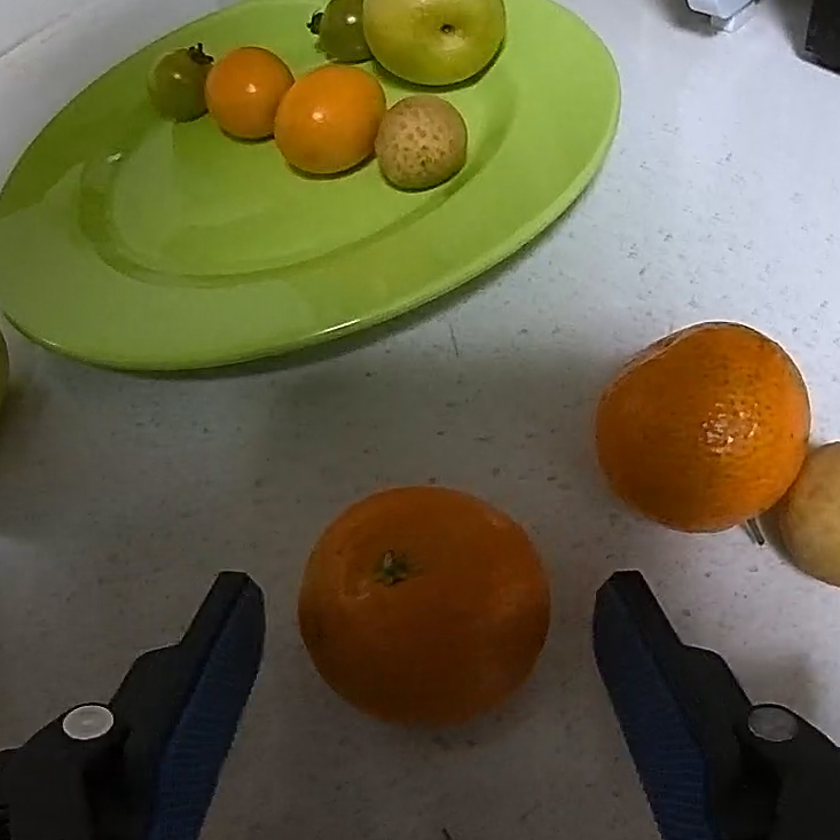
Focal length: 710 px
the orange at (428, 601) / the apple at (433, 16) distance = 184mm.
required jaw opening for the orange at (428, 601) = 40mm.
the green plate at (141, 244)/the orange at (428, 601) farther from lens = The green plate.
